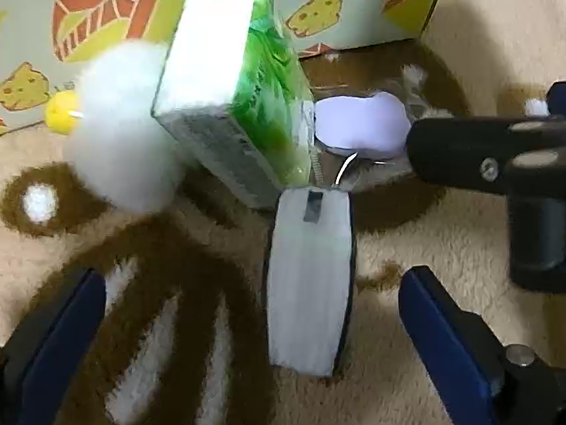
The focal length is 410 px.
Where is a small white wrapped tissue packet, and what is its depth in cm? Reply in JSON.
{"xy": [311, 284], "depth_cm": 9.4}
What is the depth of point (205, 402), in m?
0.136
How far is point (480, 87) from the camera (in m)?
0.189
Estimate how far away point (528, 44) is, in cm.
20.4
